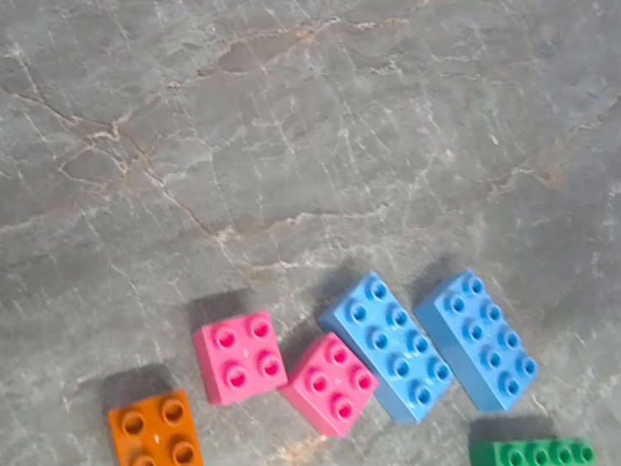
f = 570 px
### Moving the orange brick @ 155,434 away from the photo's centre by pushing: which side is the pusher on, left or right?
Right.

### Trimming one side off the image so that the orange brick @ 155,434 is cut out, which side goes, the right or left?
Left.

